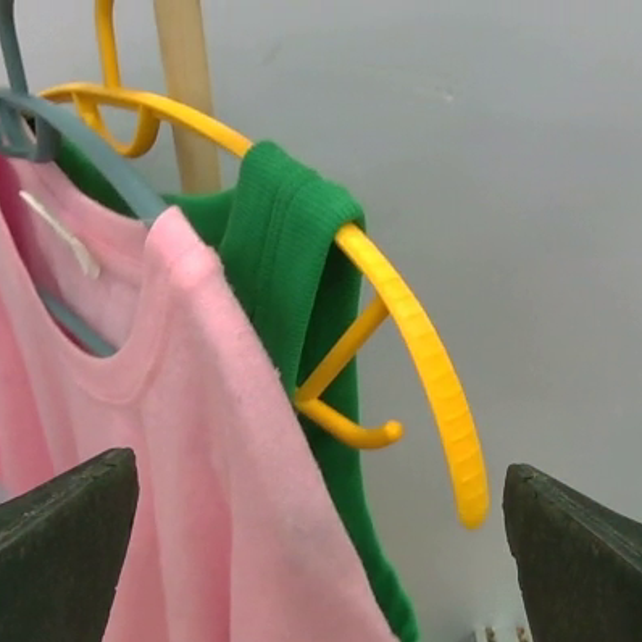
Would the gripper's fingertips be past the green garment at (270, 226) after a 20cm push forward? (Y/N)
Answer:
Y.
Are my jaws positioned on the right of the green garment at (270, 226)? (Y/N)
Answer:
Y.
